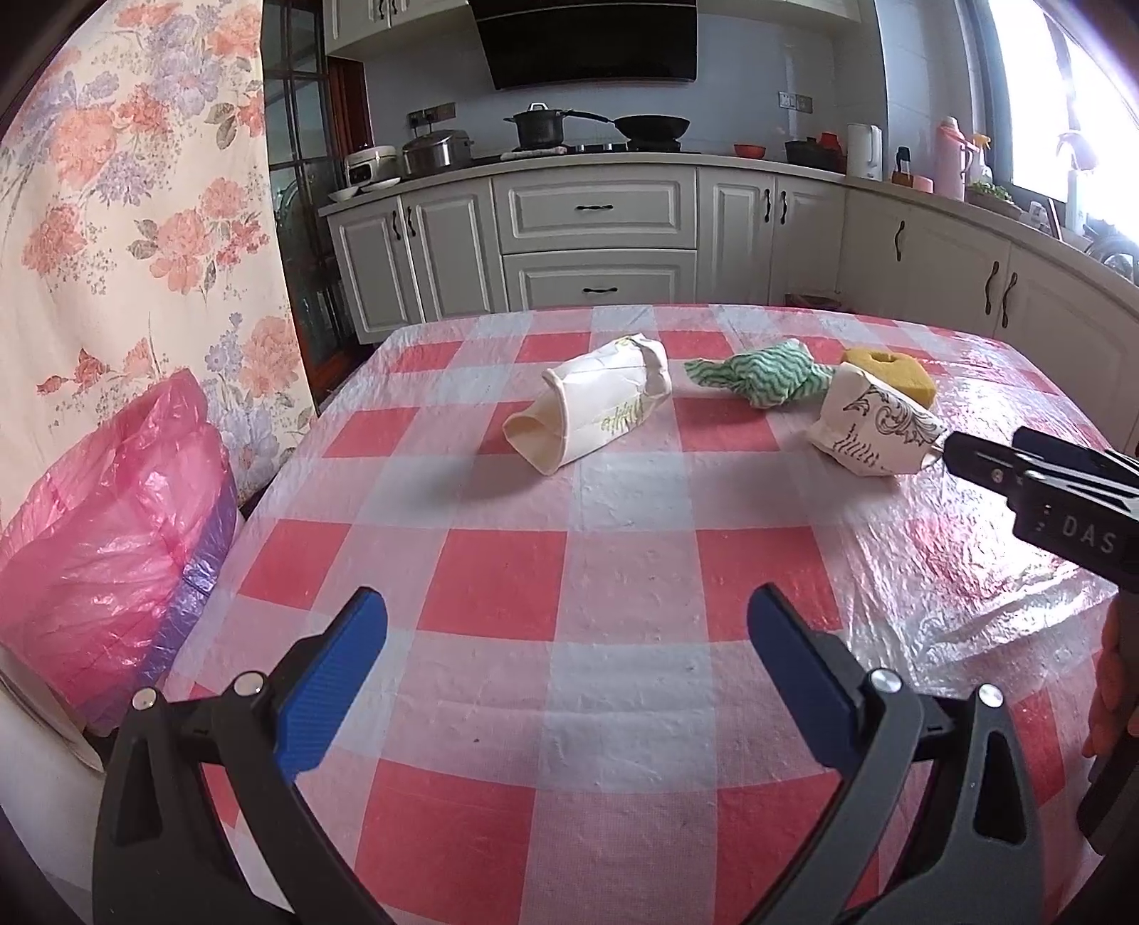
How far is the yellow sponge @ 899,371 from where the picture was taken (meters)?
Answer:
0.228 meters.
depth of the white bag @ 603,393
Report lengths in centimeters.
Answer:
21.8 centimeters.
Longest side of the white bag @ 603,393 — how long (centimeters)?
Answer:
10.1 centimeters.
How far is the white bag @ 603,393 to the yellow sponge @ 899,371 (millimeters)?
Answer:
207 millimeters.
